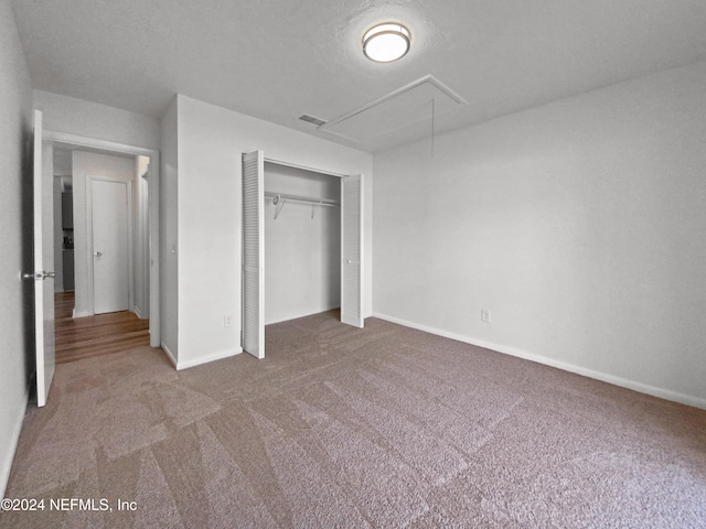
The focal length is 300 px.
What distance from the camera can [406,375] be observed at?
2.74 metres

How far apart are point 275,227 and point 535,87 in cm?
343

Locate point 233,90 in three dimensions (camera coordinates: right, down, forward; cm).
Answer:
(-109, -158, 271)

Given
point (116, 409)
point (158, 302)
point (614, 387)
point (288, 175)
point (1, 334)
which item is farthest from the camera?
point (288, 175)

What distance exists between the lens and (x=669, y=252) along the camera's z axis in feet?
7.74

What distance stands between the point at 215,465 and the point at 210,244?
2.02 meters

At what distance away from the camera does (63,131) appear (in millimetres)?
2787

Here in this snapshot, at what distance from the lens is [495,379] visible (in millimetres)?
2682

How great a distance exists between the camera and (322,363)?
9.80 ft

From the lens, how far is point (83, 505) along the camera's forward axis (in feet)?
4.57

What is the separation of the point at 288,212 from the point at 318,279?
1.21 m

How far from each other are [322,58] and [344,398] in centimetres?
260

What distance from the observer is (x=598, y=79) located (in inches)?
97.5

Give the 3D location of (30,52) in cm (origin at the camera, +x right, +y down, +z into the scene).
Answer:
(-233, -154, 216)

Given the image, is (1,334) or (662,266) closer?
(1,334)

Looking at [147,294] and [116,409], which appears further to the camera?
[147,294]

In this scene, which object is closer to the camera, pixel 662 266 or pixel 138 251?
pixel 662 266

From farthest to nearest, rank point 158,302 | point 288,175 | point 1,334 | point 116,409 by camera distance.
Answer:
1. point 288,175
2. point 158,302
3. point 116,409
4. point 1,334

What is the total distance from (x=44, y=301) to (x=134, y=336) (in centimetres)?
168

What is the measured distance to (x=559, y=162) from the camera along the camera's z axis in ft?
9.39

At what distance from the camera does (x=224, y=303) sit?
3.14 m

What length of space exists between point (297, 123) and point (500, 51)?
218 centimetres

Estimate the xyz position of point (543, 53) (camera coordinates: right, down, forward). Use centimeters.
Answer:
(137, -152, 215)
